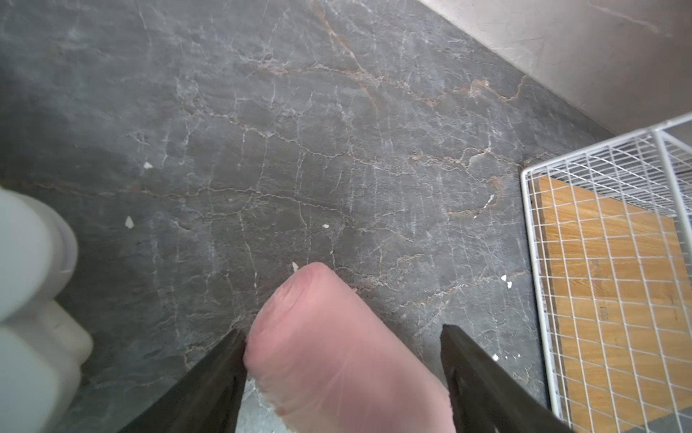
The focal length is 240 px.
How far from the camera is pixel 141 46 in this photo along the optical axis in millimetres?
115

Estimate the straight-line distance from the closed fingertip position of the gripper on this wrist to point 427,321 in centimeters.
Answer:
7.6

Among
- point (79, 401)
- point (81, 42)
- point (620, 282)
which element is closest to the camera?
point (79, 401)

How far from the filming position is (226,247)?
0.370 ft

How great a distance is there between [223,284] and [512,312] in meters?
0.199

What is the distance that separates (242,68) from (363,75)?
0.079 metres

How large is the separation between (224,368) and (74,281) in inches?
2.61

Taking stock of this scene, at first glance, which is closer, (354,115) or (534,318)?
(354,115)

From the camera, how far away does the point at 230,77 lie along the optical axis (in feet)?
0.425

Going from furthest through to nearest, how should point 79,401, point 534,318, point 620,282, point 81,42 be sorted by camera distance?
1. point 620,282
2. point 534,318
3. point 81,42
4. point 79,401

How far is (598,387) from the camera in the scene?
0.167 m

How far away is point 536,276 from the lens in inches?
7.71

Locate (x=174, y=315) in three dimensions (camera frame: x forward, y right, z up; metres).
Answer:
(0.100, -0.071, -0.042)

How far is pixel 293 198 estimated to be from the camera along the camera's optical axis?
0.130 m

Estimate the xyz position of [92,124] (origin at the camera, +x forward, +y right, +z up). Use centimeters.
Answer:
(10.1, -10.6, 3.2)

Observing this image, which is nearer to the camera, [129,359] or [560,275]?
[129,359]

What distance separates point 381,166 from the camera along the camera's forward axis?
15.9cm

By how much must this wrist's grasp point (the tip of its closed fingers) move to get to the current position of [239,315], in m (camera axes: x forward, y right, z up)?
(0.014, -0.048, 0.005)

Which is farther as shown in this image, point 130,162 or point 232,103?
point 232,103

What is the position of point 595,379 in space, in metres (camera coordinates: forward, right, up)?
(0.171, 0.176, -0.114)

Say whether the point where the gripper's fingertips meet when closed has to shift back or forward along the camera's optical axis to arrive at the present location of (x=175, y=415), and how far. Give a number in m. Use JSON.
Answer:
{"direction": "back", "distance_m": 0.033}

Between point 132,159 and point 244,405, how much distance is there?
110mm

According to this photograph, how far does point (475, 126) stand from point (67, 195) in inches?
10.04

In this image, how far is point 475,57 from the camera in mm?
230

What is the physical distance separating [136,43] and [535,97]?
34.1 centimetres

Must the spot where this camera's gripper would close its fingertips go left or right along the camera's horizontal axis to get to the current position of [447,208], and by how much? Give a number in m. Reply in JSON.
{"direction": "right", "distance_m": 0.074}

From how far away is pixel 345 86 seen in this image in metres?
0.160
